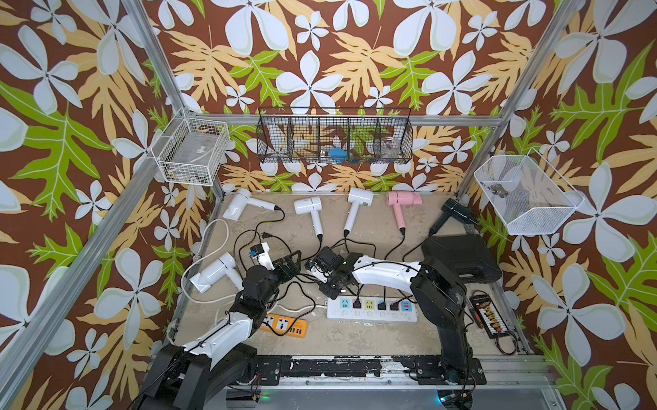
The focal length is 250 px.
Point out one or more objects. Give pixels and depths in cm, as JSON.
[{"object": "black wire basket", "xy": [290, 135], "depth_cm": 98.3}, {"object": "black plastic tool case", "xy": [475, 263], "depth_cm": 91.9}, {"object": "white hair dryer", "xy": [242, 197], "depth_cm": 114.2}, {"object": "white wire basket", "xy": [192, 152], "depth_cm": 86.5}, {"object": "black hair dryer", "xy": [454, 208], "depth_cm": 110.9}, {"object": "black mounting rail", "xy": [429, 371], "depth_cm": 75.6}]
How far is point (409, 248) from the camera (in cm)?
103.5
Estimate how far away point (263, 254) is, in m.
0.768
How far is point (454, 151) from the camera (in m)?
1.090
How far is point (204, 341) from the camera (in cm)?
49.0
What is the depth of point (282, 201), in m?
1.206
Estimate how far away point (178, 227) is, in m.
0.938
